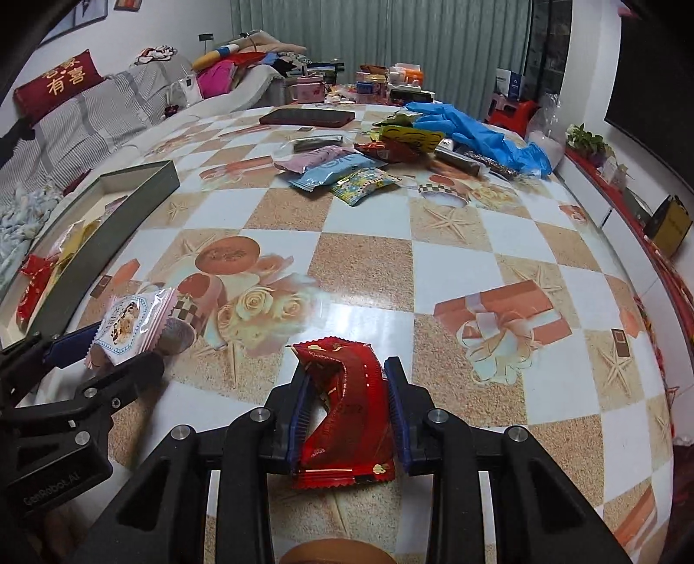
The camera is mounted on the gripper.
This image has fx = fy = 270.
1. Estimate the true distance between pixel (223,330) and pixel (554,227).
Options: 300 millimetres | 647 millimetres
300 millimetres
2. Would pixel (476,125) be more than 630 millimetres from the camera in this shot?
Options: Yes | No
No
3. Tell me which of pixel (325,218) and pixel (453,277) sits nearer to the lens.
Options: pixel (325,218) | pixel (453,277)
pixel (453,277)
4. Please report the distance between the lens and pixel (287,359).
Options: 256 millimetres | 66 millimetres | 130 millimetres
130 millimetres
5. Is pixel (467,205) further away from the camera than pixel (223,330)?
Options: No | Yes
Yes
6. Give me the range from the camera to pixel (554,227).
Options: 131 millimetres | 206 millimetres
206 millimetres
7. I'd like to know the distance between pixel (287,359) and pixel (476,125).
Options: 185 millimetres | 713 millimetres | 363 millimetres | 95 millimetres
363 millimetres
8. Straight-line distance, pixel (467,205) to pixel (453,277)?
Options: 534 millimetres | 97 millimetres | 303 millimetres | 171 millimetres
97 millimetres
